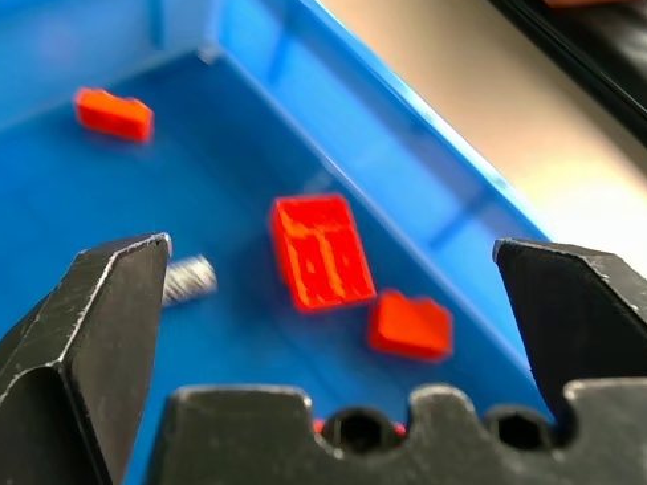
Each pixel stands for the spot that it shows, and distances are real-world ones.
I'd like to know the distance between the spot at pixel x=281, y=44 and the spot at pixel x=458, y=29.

0.159 m

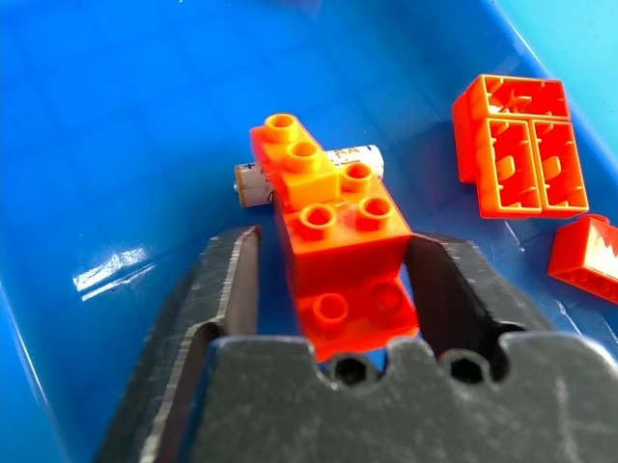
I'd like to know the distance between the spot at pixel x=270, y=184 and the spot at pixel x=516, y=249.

0.096 m

